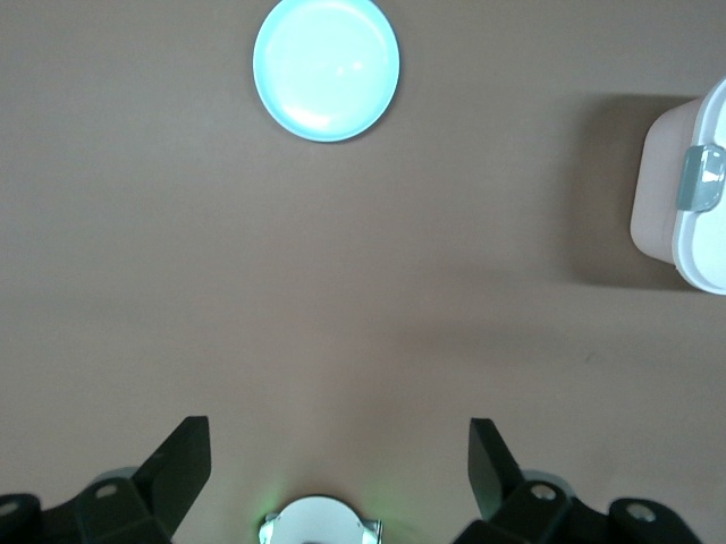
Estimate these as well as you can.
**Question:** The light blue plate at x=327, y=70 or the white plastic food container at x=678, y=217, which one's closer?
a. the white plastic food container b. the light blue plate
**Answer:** a. the white plastic food container

